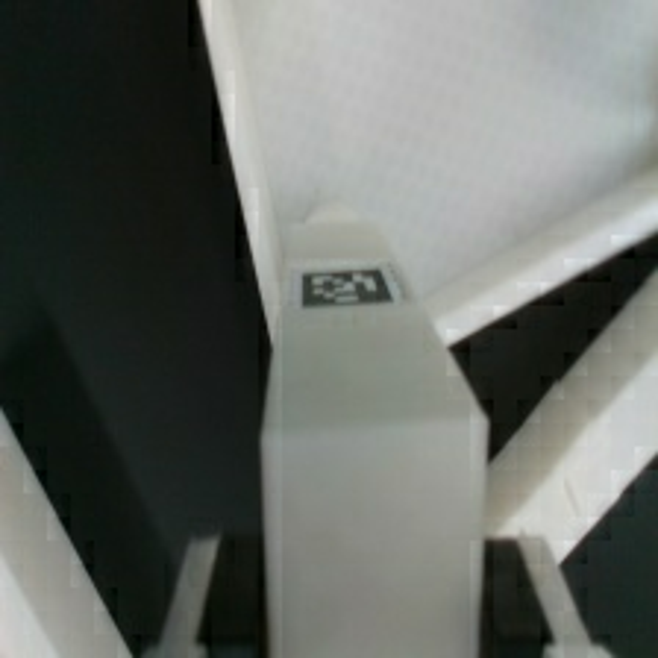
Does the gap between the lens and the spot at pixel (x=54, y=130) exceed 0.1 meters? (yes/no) Yes
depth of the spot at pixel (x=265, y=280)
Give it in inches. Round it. 7 inches
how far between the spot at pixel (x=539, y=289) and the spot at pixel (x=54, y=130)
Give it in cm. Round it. 20 centimeters
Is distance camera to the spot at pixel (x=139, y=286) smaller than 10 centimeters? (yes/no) No
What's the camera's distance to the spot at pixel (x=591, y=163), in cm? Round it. 19 centimeters
